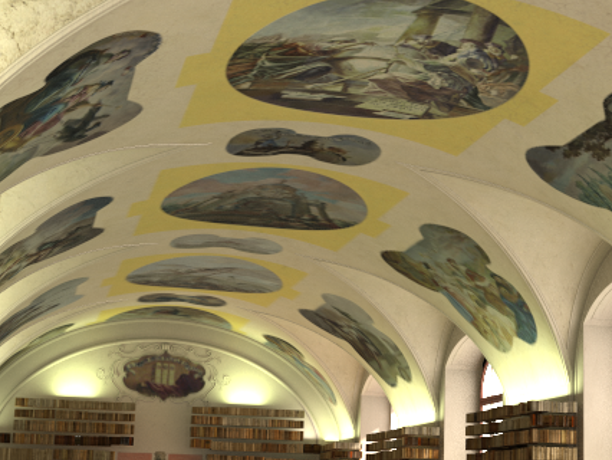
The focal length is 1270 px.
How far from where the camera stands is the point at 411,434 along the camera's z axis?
29.9 meters

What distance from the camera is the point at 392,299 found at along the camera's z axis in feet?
95.7

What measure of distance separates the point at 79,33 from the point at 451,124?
678 cm

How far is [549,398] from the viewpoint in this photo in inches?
931

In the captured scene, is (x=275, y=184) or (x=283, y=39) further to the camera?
(x=275, y=184)

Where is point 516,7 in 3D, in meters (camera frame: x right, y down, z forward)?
(2.37, -2.49, 14.31)

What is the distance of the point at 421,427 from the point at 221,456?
32.0ft

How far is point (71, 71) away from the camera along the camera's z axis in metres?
14.1

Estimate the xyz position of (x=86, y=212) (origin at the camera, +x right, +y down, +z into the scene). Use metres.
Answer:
(-3.74, -0.30, 22.19)

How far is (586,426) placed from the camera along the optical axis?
2228 centimetres

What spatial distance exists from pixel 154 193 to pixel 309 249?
5586 mm

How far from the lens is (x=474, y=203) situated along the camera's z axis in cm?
2121

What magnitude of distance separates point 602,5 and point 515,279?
9549 millimetres

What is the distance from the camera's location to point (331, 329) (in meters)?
33.5

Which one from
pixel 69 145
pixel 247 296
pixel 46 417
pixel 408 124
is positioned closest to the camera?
pixel 69 145

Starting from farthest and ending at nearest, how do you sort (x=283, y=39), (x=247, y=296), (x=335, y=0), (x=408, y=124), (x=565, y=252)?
1. (x=247, y=296)
2. (x=565, y=252)
3. (x=408, y=124)
4. (x=283, y=39)
5. (x=335, y=0)

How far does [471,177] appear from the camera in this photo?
20015 millimetres

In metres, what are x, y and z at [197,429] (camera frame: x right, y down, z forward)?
(-3.19, 5.89, 37.72)

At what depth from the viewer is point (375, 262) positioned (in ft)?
86.8

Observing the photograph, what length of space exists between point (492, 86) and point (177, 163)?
6.09 meters

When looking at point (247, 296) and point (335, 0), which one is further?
point (247, 296)

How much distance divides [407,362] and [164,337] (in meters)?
10.5

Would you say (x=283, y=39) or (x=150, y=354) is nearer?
(x=283, y=39)
